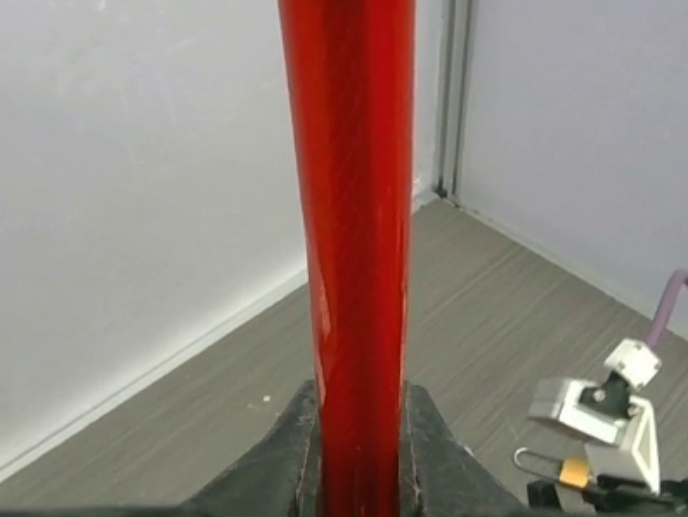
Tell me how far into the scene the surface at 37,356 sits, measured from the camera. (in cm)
65.8 cm.
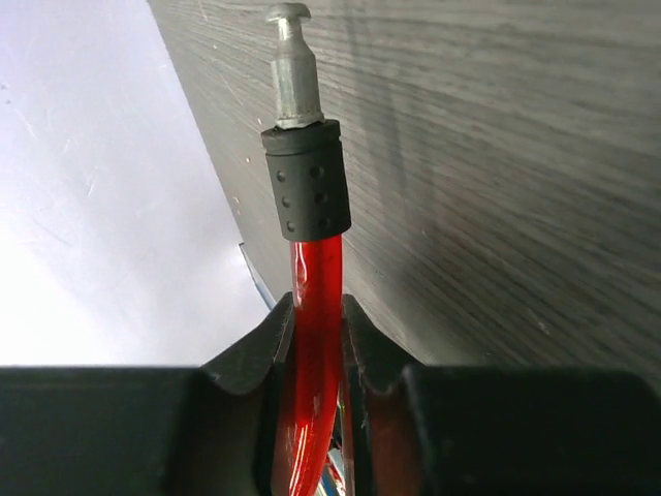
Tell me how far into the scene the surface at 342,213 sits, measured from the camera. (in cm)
9.0 cm.
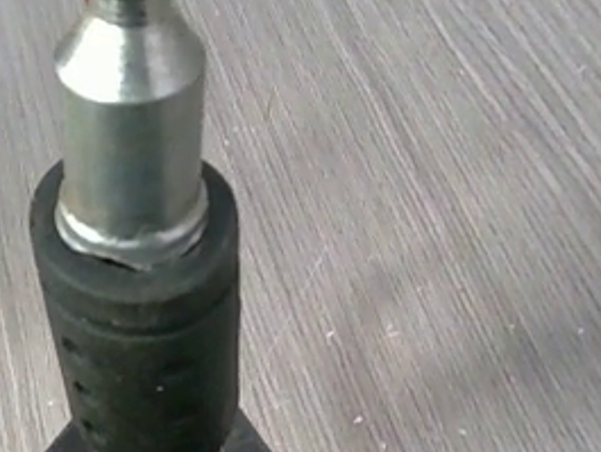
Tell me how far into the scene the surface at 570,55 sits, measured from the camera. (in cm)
34.0 cm.
